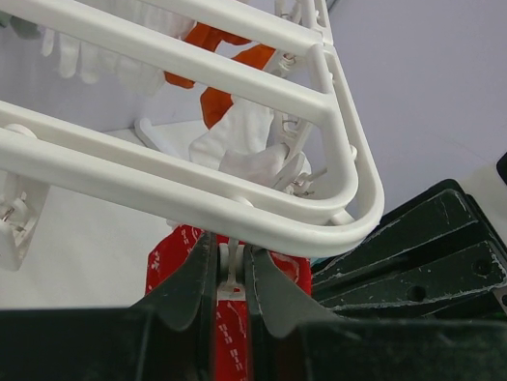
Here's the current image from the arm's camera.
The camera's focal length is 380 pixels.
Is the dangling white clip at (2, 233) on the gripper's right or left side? The answer is left.
